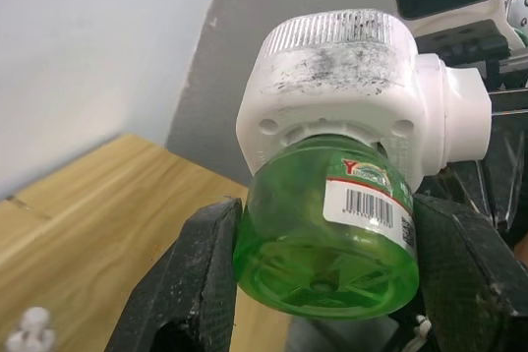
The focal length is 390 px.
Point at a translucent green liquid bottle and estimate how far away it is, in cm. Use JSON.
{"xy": [325, 250], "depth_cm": 7.8}
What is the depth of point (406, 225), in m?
0.08
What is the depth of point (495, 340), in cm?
6.1
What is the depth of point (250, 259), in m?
0.08
